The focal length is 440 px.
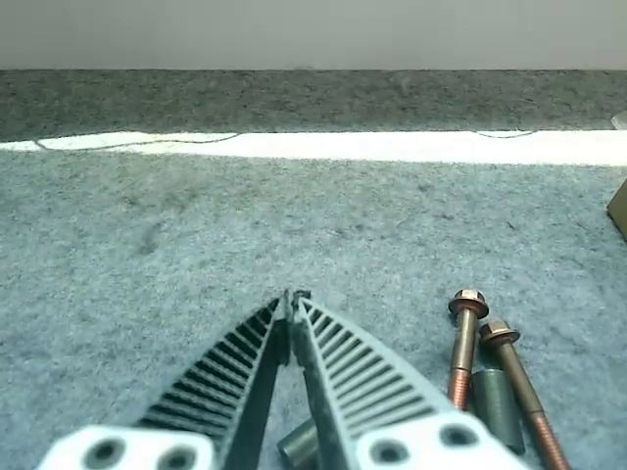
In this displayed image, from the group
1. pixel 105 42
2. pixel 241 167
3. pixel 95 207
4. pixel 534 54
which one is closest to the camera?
pixel 95 207

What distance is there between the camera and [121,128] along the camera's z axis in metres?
0.352

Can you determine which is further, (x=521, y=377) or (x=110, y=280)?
(x=110, y=280)

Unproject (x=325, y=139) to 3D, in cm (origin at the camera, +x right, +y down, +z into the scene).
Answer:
(1.0, -7.5, 35.2)

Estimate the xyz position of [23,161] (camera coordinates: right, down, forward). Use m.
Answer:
(-0.212, -0.053, 0.323)

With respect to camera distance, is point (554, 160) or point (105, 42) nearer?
point (554, 160)

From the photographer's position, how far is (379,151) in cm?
34.4

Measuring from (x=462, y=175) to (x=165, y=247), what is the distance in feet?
0.705

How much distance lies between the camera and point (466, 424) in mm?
75

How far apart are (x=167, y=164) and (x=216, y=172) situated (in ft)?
0.123

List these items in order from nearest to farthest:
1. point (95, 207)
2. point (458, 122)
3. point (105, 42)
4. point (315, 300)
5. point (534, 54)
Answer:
point (315, 300)
point (95, 207)
point (458, 122)
point (105, 42)
point (534, 54)

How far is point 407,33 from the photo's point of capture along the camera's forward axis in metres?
0.413

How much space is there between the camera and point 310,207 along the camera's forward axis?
29.9 cm

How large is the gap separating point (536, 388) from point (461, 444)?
171mm

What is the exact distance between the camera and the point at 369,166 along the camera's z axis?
1.085 ft

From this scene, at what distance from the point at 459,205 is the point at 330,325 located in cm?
21.8

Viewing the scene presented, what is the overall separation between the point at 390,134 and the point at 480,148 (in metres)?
0.071

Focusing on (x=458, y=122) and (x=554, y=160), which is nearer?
(x=554, y=160)

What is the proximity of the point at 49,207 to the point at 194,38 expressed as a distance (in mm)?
207

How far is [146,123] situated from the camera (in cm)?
35.8

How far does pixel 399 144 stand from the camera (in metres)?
0.351

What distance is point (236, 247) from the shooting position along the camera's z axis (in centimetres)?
27.1

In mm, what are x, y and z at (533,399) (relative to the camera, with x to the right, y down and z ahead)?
(100, 76, 203)
